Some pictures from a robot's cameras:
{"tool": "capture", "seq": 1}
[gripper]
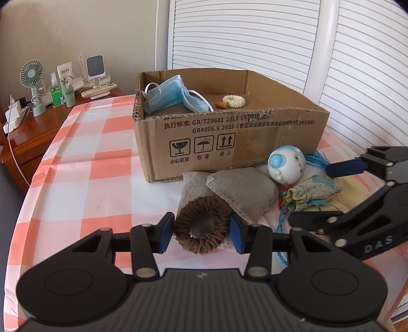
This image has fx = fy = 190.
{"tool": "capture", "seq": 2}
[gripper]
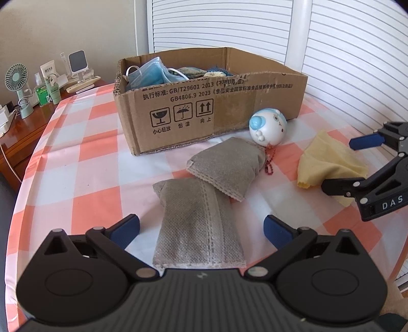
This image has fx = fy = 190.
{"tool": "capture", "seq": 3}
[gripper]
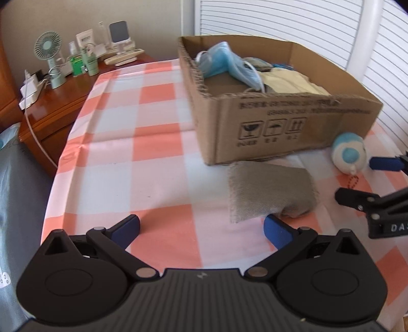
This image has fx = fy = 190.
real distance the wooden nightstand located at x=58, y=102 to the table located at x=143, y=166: 16.5 inches
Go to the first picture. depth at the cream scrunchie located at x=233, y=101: 12.7 inches
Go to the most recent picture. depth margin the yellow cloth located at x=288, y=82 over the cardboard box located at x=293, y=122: 3.0 inches
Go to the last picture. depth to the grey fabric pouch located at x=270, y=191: 5.7 inches
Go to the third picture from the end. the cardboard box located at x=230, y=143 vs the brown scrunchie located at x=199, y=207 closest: the brown scrunchie
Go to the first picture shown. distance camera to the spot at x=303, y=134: 8.5 inches
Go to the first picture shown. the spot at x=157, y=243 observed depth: 3.4 inches
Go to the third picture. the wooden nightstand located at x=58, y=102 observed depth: 14.9 inches
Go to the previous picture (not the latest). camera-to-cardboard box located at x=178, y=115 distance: 7.3 inches
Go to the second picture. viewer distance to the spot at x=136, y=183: 6.9 inches
